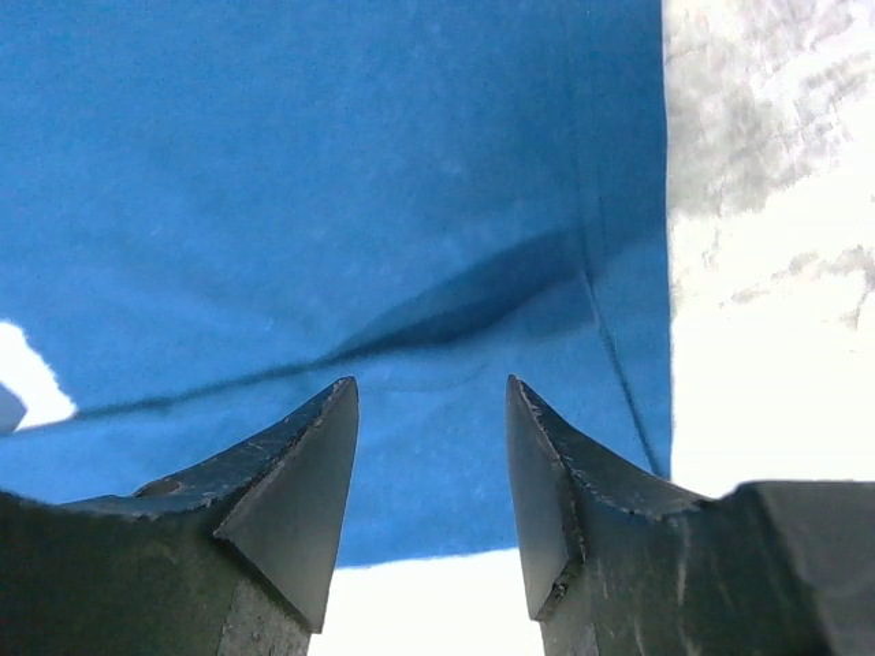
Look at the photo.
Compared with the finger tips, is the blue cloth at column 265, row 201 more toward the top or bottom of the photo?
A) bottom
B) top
B
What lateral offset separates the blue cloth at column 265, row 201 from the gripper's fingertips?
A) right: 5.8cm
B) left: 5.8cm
B
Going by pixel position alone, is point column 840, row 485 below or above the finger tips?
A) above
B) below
B
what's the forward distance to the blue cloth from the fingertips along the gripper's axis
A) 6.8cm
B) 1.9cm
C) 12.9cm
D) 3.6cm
A
